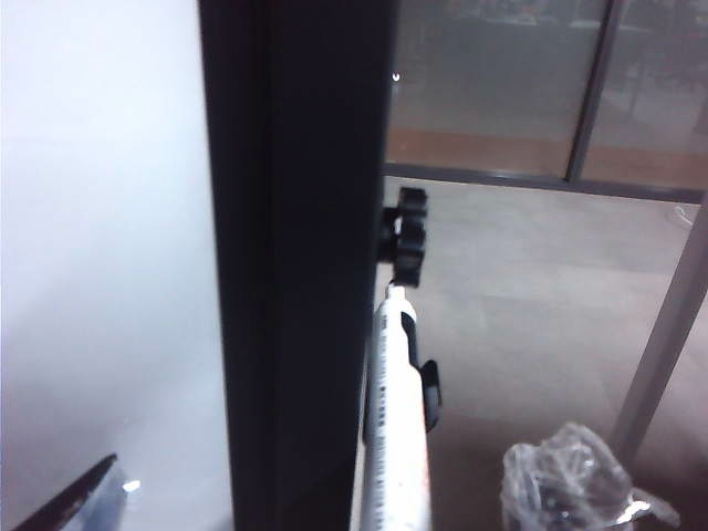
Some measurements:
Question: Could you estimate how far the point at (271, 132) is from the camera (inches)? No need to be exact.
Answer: 4 in

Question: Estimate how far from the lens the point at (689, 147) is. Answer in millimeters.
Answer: 2483 mm

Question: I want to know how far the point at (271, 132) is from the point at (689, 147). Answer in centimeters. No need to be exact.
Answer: 295 cm

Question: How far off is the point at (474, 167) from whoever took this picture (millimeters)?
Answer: 2670 mm

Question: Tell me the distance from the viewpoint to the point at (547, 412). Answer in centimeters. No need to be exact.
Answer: 131 cm

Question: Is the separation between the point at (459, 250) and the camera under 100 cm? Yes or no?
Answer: No

